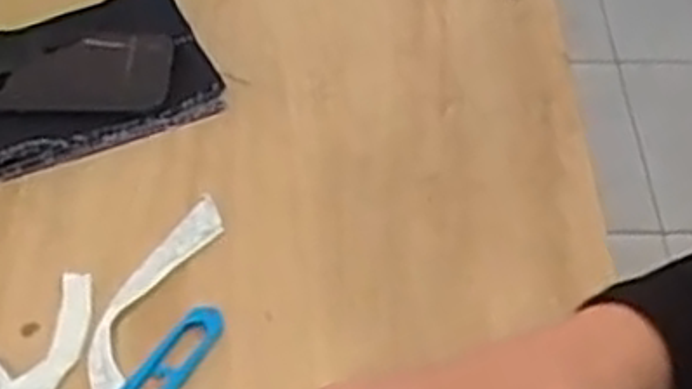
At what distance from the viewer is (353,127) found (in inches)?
30.23

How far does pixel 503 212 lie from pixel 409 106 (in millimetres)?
114

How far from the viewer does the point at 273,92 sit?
784mm

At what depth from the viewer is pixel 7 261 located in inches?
26.82

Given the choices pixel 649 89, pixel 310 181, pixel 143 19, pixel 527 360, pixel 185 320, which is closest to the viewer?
pixel 527 360

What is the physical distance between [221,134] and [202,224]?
0.085 m

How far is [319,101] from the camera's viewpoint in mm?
781

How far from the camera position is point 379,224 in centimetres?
71.2

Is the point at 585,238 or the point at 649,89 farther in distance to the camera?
the point at 649,89

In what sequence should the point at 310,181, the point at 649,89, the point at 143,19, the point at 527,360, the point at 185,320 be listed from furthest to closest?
1. the point at 649,89
2. the point at 143,19
3. the point at 310,181
4. the point at 185,320
5. the point at 527,360

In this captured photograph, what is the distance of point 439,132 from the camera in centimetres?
76.5

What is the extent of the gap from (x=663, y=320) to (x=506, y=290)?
292 mm

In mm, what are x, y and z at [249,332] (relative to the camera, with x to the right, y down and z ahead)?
(-54, 78, 648)

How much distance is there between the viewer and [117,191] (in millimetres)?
724

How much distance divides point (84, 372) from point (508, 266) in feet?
0.822

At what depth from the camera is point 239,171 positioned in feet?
2.429

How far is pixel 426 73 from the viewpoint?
0.805 meters

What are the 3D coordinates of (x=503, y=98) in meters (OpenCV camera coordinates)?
(0.110, -0.067, 0.785)

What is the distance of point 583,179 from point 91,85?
1.093 feet

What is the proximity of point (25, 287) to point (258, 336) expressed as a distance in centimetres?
14.1

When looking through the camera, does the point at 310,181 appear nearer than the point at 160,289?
No

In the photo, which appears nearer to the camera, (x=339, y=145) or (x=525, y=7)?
(x=339, y=145)

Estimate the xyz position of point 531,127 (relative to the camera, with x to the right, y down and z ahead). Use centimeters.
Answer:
(12.6, -4.5, 76.4)
